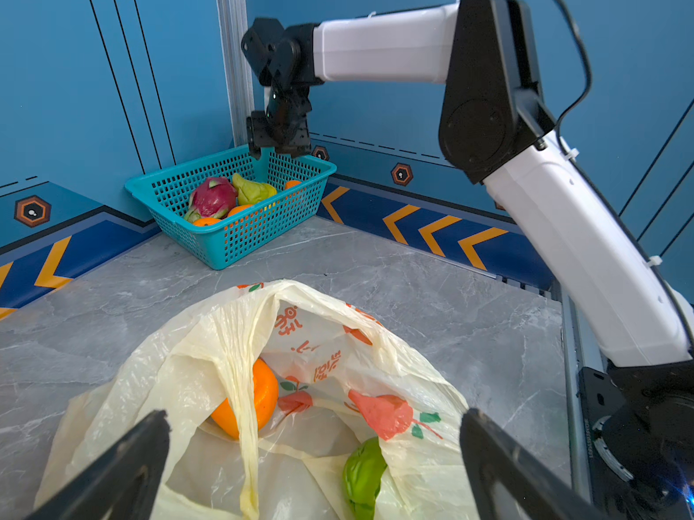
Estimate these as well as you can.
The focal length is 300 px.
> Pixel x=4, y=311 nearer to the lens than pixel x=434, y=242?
yes
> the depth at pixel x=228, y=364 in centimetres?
approximately 20.0cm
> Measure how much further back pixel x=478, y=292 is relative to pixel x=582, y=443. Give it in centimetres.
approximately 17.9cm
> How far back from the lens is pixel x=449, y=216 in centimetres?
approximately 63.4cm
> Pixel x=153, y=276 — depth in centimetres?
approximately 48.2cm
